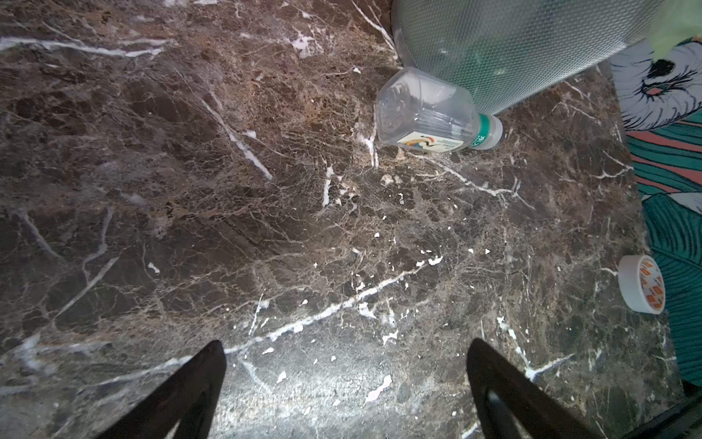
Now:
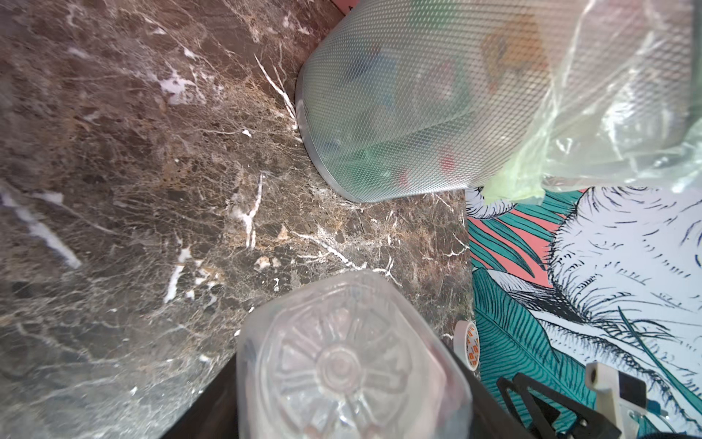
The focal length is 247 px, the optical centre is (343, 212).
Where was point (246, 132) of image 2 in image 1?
[356, 69]
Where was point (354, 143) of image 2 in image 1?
[460, 46]
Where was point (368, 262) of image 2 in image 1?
[490, 182]
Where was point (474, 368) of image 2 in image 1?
[657, 311]
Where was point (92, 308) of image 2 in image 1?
[283, 206]
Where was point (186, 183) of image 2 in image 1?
[321, 117]
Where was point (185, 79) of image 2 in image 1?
[307, 36]
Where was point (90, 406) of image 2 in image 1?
[294, 270]
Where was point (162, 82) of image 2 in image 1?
[293, 43]
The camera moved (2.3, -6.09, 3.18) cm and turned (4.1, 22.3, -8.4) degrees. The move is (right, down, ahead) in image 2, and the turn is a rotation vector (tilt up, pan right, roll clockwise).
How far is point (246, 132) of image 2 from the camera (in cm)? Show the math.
Same point in image 1: (356, 69)
Lens distortion: small, but non-square pixels can throw off triangulation
Depth by eye ≈ 24.8 cm
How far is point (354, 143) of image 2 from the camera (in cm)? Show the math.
Same point in image 1: (460, 46)
Lens distortion: small, but non-square pixels can throw off triangulation
Depth by eye ≈ 26.3 cm
